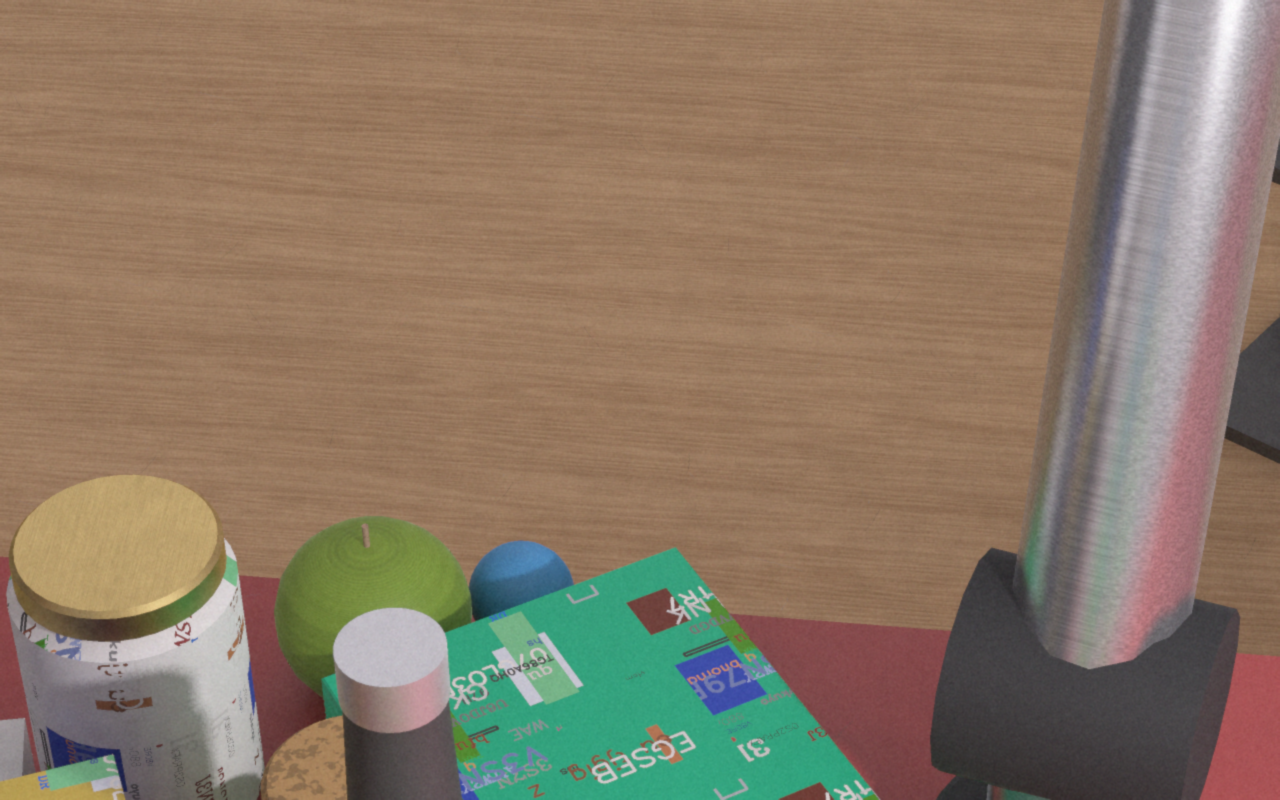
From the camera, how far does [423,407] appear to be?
262.8 cm

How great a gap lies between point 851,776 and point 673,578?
123 mm

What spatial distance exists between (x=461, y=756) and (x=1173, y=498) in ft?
0.921

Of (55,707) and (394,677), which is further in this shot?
(55,707)

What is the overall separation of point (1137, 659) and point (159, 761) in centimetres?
35.6

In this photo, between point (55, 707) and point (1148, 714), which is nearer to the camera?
point (1148, 714)

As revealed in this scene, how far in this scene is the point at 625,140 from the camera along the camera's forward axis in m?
2.928

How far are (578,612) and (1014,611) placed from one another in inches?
7.90

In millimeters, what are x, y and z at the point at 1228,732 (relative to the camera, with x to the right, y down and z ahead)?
(229, 129, 1206)

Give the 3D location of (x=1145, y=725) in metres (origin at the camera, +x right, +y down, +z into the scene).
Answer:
(0.167, 0.107, 1.023)

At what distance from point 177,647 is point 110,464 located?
1507mm

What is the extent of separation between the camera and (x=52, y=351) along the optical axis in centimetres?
269.5

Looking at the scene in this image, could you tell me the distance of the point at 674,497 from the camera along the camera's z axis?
2.534 m

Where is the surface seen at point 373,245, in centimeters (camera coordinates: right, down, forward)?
(-24.1, -14.0, 280.7)

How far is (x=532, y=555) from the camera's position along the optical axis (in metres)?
1.228

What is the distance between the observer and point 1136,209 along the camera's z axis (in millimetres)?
968

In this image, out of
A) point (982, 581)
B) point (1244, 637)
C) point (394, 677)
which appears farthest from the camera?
point (1244, 637)

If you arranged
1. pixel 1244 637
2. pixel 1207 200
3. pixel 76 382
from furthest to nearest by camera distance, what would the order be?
pixel 76 382, pixel 1244 637, pixel 1207 200

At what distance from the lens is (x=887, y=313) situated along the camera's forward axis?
8.915ft

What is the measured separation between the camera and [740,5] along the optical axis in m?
3.107

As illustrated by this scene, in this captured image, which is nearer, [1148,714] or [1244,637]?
[1148,714]

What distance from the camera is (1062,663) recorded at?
103.3cm

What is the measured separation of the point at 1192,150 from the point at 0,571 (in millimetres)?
569
